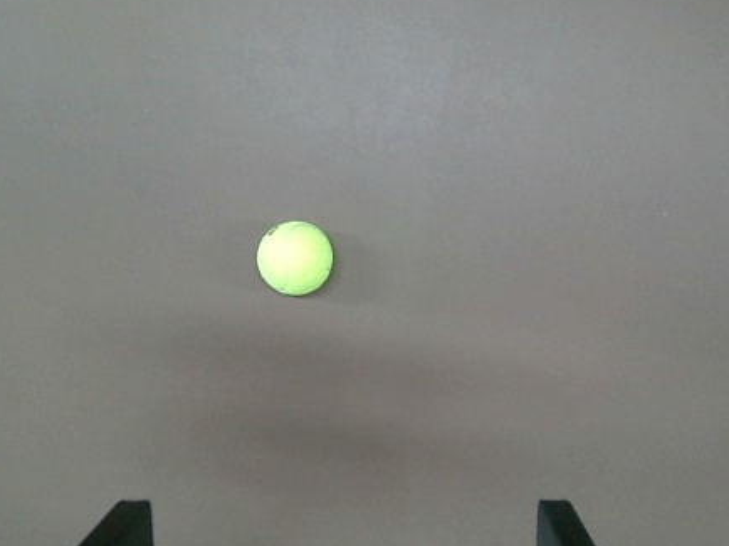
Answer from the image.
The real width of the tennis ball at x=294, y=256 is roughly 6.4 cm.
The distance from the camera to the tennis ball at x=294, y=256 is 55.7 cm.
